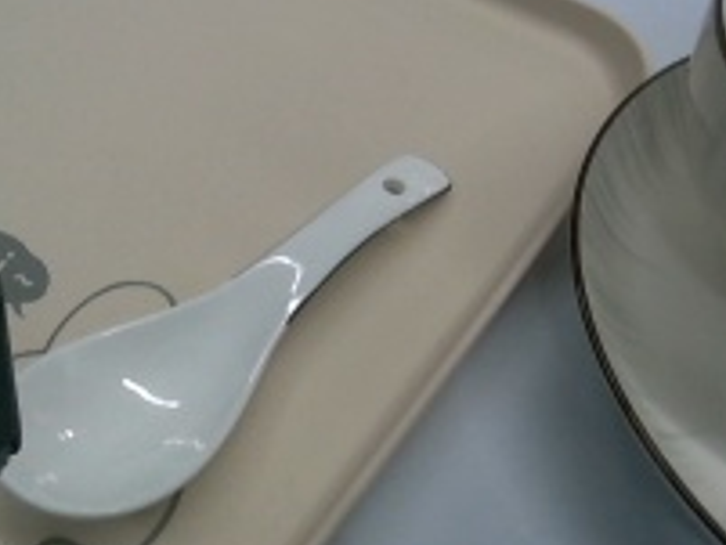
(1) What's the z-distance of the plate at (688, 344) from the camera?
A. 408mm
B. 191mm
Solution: B
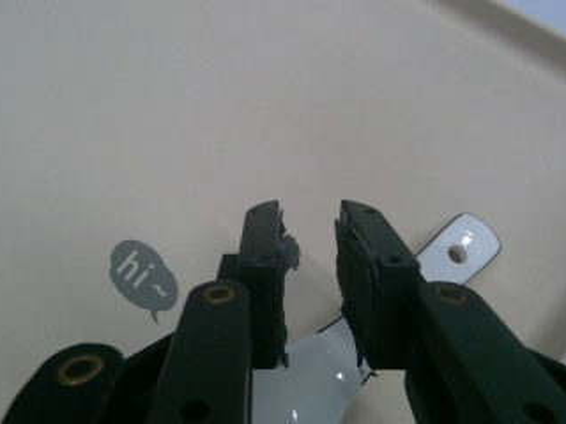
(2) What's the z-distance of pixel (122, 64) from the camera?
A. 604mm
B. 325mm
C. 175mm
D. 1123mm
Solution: C
